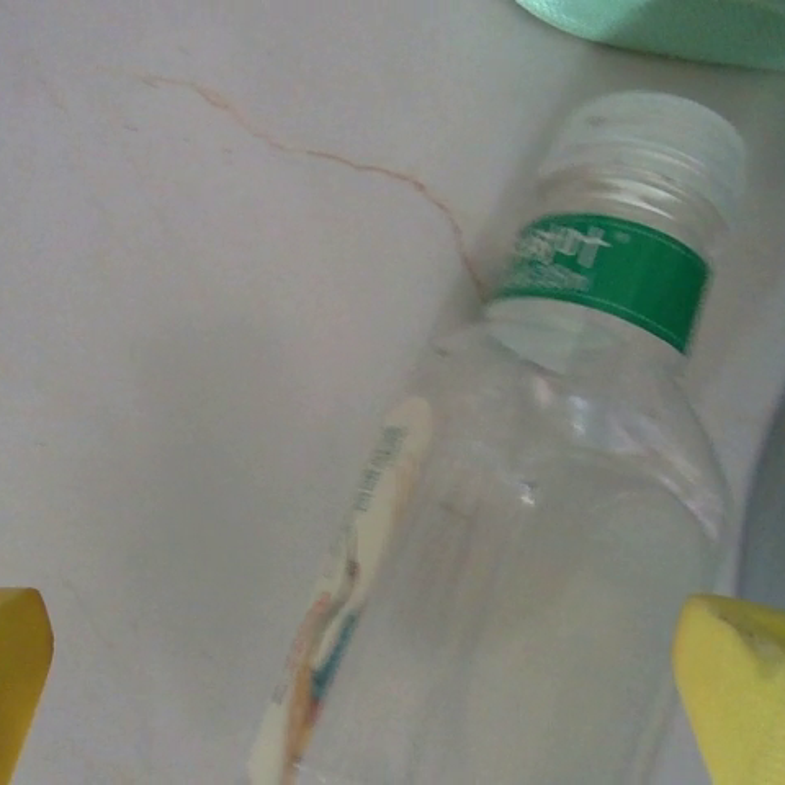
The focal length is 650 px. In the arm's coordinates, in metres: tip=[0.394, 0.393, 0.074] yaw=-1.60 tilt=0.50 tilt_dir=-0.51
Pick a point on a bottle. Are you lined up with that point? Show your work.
Bottle: pixel (506, 661)
Spot straight below the gripper: (305, 533)
Offset right in the picture ≈ 0.025 m
Offset up in the picture ≈ -0.010 m
Picture right, in the arm's axes = (cos(yaw), sin(yaw)) = (cos(-1.60), sin(-1.60)) = (-0.029, -1.000)
Picture up, in the arm's axes = (-sin(yaw), cos(yaw)) = (1.000, -0.029)
Move = offset right × picture right + offset up × picture up = 0.025 × (-0.029, -1.000) + (-0.010) × (1.000, -0.029) = (-0.011, -0.025) m
Goal = tip + move = (0.394, 0.393) + (-0.011, -0.025) = (0.383, 0.368) m
Length of the move = √((-0.011)² + (-0.025)²) = 0.027 m
Lined up (within 0.02 m)? 0.027 ≥ 0.02, so no
